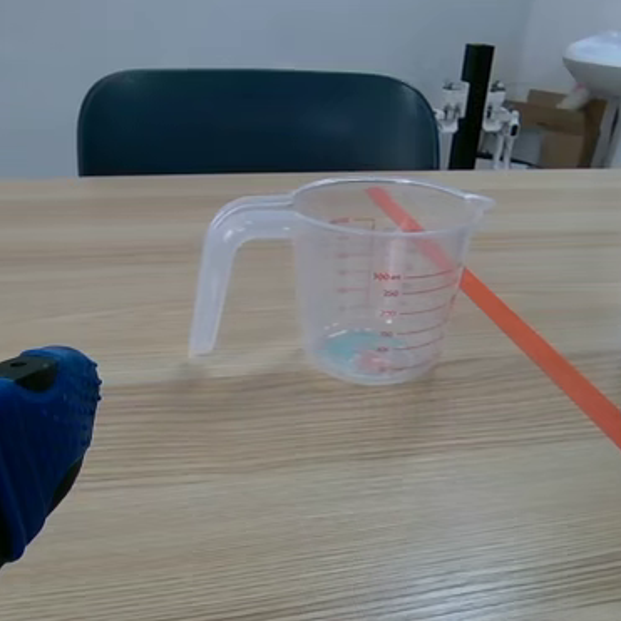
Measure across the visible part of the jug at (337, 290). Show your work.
Actual size ~ 10.6 cm
Edges: (324, 371), (356, 179)
Apparent size = sqrt((356 - 324)**2 + (371 - 179)**2) = 195 px
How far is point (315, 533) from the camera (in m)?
0.248
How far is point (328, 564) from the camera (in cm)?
23.5
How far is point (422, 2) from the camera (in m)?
1.998
